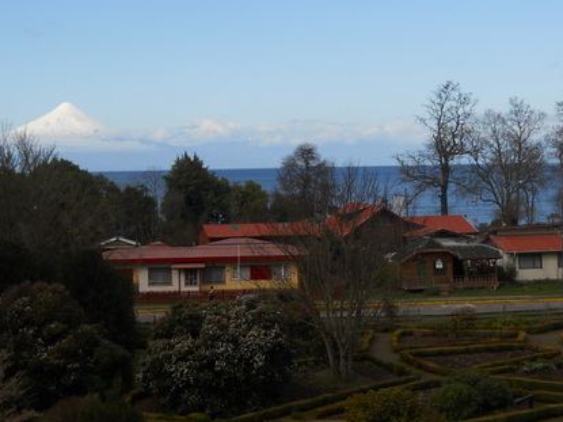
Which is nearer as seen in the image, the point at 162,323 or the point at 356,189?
the point at 162,323

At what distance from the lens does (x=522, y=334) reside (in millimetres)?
38627

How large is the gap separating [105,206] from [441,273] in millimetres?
31628

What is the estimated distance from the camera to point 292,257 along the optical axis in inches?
1467

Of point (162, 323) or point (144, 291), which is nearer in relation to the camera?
point (162, 323)

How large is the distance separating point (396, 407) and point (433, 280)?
3807cm

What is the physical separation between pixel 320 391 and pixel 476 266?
28603mm

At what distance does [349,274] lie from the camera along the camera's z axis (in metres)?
34.7

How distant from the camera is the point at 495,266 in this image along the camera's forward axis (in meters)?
59.1

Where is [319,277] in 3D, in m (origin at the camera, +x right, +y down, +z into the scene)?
(1.51, 2.63, 35.22)

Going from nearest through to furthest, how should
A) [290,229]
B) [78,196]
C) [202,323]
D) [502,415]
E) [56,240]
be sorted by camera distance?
[502,415]
[202,323]
[290,229]
[56,240]
[78,196]

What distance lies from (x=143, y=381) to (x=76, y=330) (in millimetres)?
3297

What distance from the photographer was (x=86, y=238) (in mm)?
54853

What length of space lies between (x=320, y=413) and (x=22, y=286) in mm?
12794

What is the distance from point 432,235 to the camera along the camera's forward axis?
224 ft

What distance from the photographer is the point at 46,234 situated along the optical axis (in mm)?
54816

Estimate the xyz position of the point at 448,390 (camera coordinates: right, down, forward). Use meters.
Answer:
(5.19, 5.57, 27.64)

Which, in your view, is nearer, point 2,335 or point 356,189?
point 2,335

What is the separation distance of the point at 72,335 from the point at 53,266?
8.44 m

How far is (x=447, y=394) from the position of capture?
90.3 feet

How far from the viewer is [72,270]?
1530 inches

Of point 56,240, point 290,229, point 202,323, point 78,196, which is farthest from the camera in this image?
point 78,196

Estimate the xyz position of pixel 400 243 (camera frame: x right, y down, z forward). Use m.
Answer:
(7.64, 2.08, 56.65)
